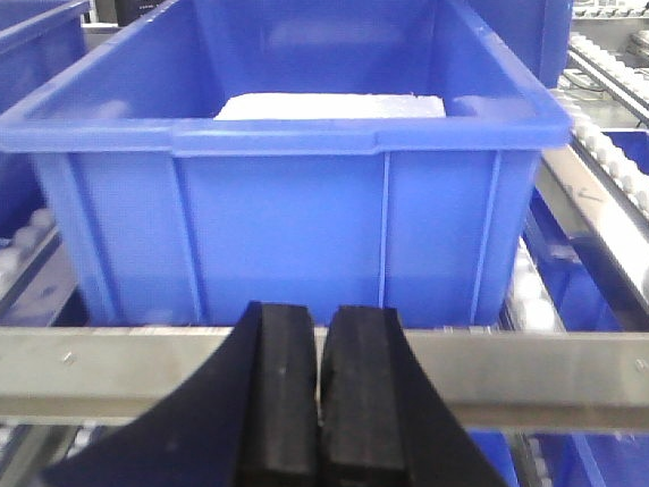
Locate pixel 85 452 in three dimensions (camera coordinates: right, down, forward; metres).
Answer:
(-0.029, 0.025, 0.069)

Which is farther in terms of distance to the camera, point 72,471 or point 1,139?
point 1,139

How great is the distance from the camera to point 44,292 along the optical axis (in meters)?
0.451

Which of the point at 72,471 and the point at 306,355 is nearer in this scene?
the point at 72,471

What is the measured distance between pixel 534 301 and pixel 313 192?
21.0 centimetres

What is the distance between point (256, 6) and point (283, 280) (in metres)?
0.467

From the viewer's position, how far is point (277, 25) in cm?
73.4

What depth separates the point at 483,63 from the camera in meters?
0.467

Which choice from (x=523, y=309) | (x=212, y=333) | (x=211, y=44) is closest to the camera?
(x=212, y=333)

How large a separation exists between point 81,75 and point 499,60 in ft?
1.050

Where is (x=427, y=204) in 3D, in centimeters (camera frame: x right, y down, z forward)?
(6.8, -2.6, 37.1)

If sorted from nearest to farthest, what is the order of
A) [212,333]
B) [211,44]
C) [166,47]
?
1. [212,333]
2. [166,47]
3. [211,44]

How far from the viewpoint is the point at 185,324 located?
431 mm

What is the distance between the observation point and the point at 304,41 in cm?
74.3

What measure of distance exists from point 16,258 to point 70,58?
0.986 feet

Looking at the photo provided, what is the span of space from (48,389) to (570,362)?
375mm

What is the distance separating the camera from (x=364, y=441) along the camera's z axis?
0.080 m

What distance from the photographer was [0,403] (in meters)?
0.418

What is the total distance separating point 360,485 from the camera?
0.077m

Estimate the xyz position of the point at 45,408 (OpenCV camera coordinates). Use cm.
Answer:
(-20.8, 12.3, 41.8)

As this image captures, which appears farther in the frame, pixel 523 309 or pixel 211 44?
pixel 211 44

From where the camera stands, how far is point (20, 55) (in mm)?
555

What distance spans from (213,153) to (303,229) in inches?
3.38
